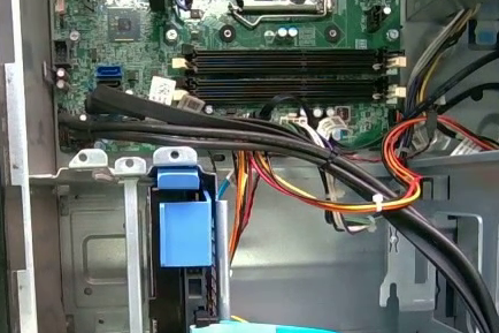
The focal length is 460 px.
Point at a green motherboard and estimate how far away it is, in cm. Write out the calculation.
Position in the image: (105, 22)
Endpoints: (53, 30), (398, 30)
Apparent size = 398 - 53 = 345 px
Actual size ≈ 24.3 cm
Distance = focal length × actual size / apparent size = 460 × 24.3 / 345 = 32.4 cm
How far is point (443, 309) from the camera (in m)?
0.34
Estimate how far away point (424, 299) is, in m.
0.30
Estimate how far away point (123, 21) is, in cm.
31.2
